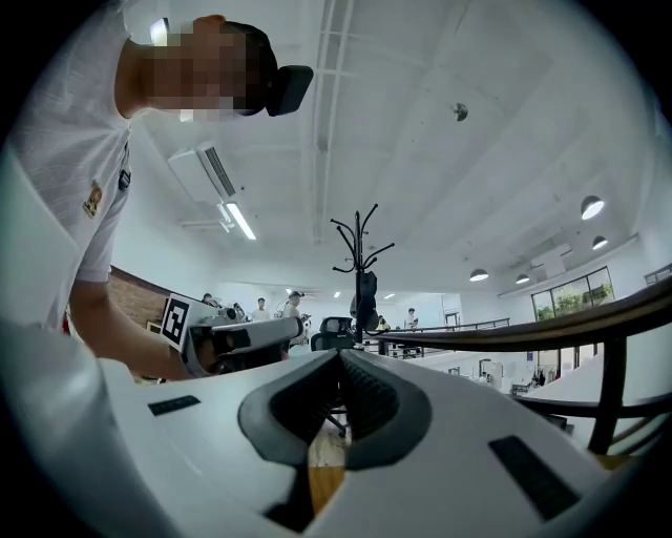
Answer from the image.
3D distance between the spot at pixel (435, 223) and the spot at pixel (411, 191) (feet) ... 5.1
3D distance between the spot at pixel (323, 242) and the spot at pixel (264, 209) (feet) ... 6.9
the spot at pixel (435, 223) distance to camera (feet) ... 14.3
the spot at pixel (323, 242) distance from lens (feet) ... 17.0
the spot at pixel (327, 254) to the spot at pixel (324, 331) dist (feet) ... 13.0
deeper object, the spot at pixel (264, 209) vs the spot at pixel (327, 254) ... spot at pixel (327, 254)
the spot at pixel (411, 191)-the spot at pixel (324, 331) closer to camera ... spot at pixel (324, 331)
